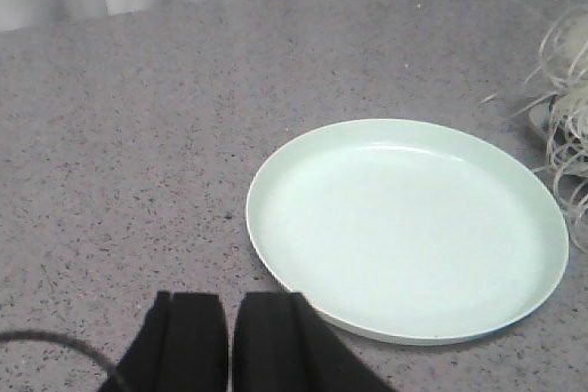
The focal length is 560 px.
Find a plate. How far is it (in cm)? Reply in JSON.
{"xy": [418, 237], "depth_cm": 34.7}
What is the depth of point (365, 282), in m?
0.32
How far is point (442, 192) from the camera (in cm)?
37.4
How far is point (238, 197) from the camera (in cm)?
38.4
